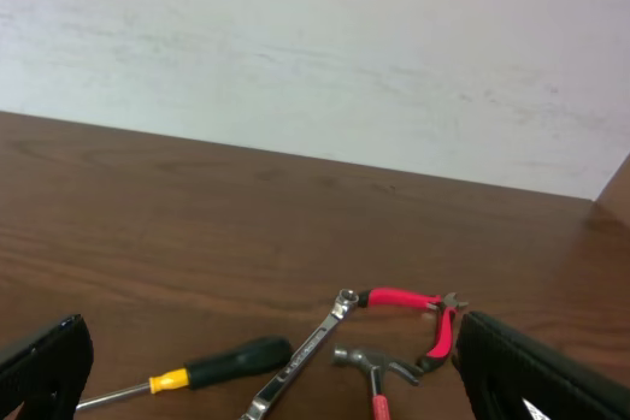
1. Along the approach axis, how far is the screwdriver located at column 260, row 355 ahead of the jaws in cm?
13.1 centimeters
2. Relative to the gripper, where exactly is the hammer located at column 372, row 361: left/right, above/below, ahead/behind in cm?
7.8 centimeters right, 15.6 centimeters down, 14.2 centimeters forward
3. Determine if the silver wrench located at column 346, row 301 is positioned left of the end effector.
no
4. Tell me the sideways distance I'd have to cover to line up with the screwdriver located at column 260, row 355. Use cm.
0.5 centimeters left
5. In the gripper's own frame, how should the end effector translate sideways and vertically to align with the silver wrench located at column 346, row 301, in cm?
6.8 centimeters right, 14.9 centimeters down
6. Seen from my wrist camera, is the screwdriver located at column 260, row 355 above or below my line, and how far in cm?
14.0 centimeters down
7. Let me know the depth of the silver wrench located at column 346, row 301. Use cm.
33.9 centimeters
